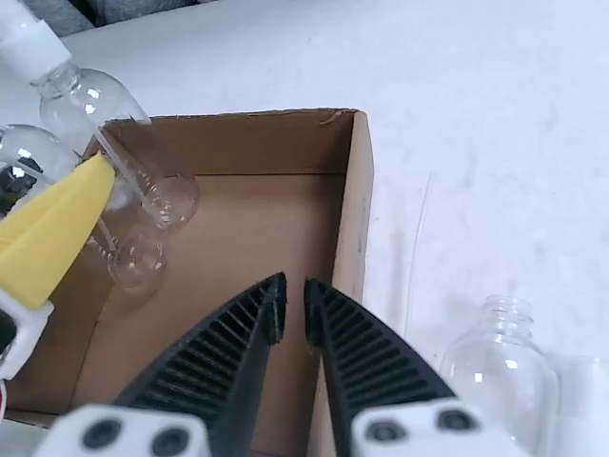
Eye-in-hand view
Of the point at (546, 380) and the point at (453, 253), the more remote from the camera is the point at (453, 253).
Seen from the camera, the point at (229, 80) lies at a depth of 40.2 cm.
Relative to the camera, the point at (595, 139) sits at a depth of 30.2 cm.
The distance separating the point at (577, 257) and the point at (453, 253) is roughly 7.2 cm.
